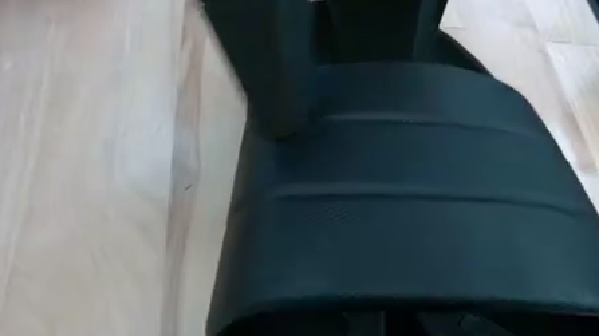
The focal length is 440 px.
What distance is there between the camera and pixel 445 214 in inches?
3.11

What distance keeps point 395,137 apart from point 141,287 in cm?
10.4

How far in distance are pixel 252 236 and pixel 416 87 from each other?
51mm

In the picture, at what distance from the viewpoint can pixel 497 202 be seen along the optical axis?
8.1 centimetres

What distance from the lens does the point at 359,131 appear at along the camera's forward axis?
93mm

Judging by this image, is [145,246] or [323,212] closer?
[323,212]

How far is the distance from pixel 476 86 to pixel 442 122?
0.017 m

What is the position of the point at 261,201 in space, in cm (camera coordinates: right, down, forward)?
(-0.7, 0.7, 8.9)

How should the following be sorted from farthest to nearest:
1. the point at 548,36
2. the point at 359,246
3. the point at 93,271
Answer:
the point at 548,36 > the point at 93,271 > the point at 359,246

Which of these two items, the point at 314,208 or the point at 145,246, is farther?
the point at 145,246

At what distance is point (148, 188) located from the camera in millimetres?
167

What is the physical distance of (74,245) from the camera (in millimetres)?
153

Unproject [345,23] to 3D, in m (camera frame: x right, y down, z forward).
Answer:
(0.015, -0.046, 0.140)

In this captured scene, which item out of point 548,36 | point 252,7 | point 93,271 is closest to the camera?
point 252,7

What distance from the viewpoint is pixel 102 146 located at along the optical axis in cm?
17.3

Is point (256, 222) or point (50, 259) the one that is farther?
point (50, 259)

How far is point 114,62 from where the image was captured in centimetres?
19.5

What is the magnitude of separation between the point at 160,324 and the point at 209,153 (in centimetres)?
6.7

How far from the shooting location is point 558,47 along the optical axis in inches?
9.31

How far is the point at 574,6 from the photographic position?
0.847ft

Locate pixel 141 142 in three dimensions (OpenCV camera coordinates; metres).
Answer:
(-0.061, -0.010, 0.176)

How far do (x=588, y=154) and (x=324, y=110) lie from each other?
0.170m

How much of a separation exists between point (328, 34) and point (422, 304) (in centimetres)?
10.1
